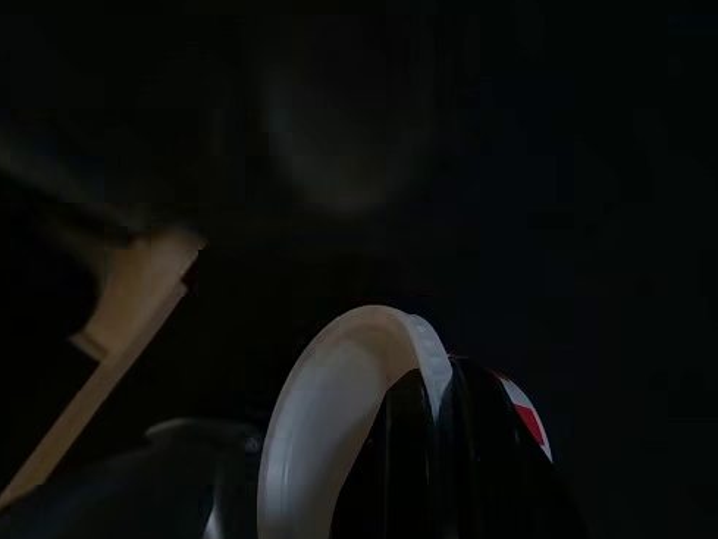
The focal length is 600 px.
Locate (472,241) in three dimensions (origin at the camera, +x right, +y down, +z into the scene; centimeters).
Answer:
(12.4, -3.0, 63.6)

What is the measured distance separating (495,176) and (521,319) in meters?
0.158

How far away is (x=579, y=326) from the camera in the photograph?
0.603m

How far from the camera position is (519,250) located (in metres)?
0.627

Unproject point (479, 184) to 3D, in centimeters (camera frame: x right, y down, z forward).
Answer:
(13.3, -9.4, 64.3)

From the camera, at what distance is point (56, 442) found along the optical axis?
68.5 centimetres

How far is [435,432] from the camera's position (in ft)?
0.289

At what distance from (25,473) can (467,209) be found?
22.82 inches

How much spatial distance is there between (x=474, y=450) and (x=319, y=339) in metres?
0.078

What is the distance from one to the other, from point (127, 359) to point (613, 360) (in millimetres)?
532

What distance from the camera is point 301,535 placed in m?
0.138

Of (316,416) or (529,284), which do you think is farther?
(529,284)

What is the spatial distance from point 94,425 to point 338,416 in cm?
62.2

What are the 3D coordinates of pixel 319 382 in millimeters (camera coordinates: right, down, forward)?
(-10, 29, 150)

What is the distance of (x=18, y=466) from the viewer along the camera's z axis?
688 millimetres

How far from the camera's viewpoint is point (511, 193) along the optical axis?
63.7cm

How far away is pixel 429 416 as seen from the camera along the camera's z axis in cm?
9.0

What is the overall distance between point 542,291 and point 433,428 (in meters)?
0.558

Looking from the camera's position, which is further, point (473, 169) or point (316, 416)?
point (473, 169)

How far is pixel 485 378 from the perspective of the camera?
9.8cm
